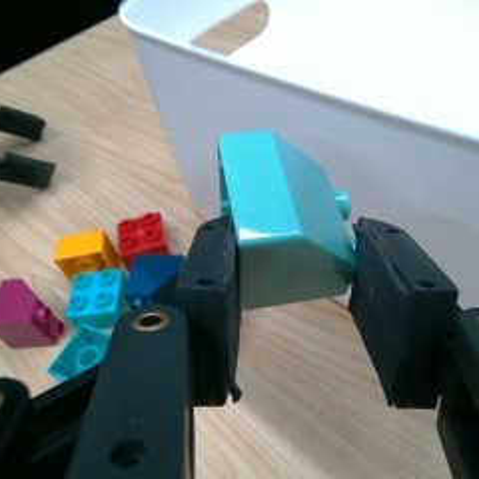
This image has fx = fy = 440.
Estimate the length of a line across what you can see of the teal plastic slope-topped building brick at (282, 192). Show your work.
Real span ≈ 4.6 cm
Edges: (272, 132), (300, 300)
Span in the image = √((300 − 272)² + (300 − 132)²) = 170 px
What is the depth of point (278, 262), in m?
0.097
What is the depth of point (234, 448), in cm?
21.5
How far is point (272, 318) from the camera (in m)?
0.261
